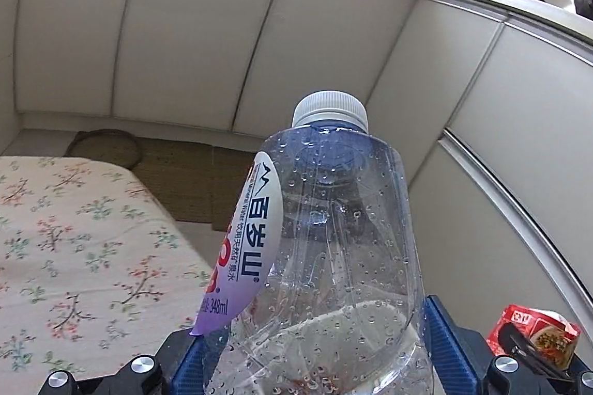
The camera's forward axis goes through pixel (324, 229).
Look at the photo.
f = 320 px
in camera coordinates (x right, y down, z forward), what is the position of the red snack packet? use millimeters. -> (171, 86, 190)
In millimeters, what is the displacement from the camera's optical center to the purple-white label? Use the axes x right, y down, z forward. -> (-21, 4, 89)
